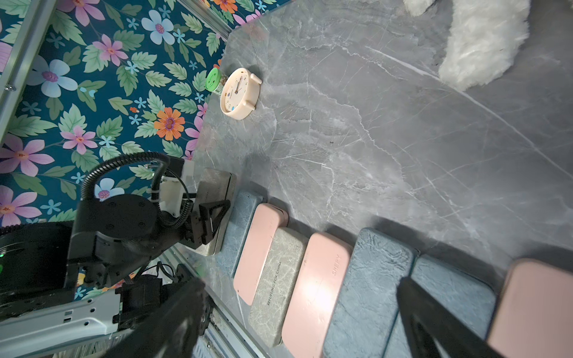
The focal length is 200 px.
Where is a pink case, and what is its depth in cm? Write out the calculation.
Pixel: (327, 255)
Edges: (293, 290), (335, 302)
Span in pixels = sqrt((335 - 293)**2 + (302 - 290)**2) = 44 px
Actual span ~ 6.4 cm
Distance from the camera = focal length * actual span / span in pixels = 200 * 6.4 / 44 = 29.1 cm
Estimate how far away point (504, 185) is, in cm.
20.9
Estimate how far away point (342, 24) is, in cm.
40.3
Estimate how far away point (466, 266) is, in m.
0.21
